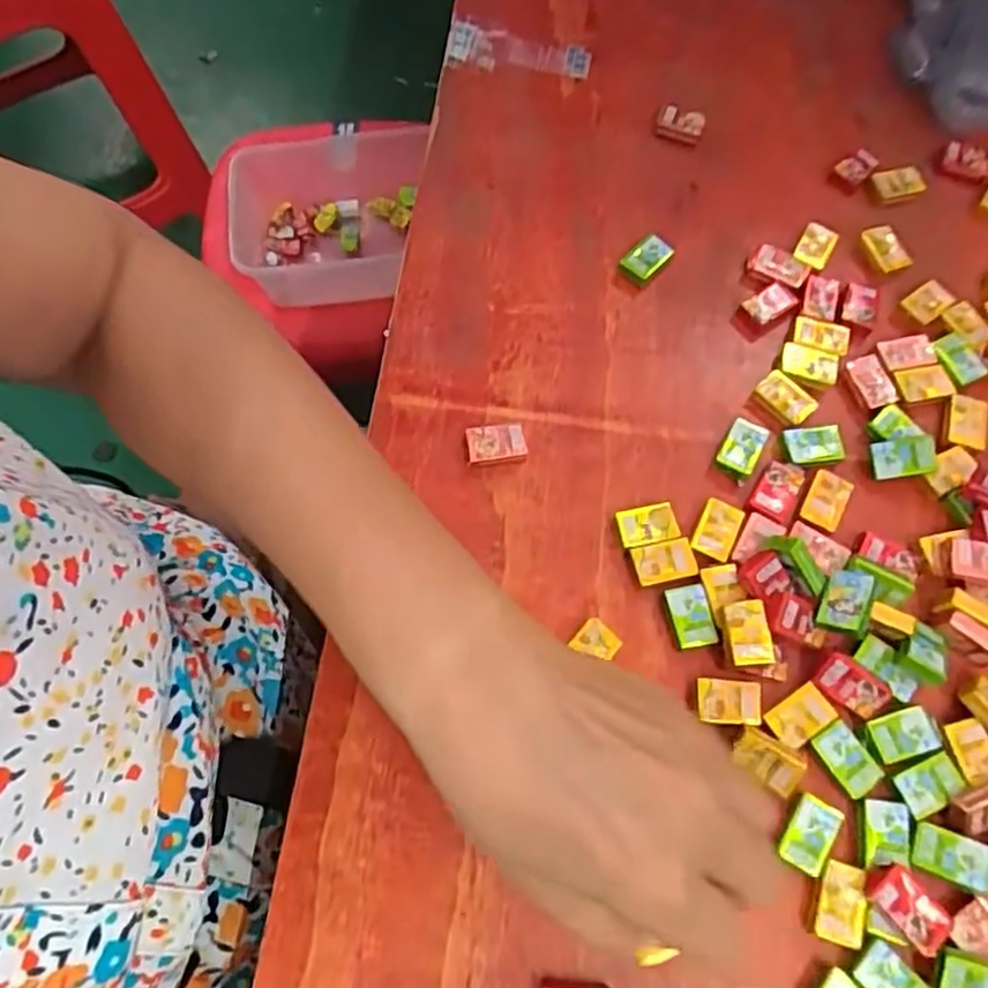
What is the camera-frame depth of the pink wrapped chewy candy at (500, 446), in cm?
33.5
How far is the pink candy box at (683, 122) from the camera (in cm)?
40.6
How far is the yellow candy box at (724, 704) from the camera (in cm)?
29.2
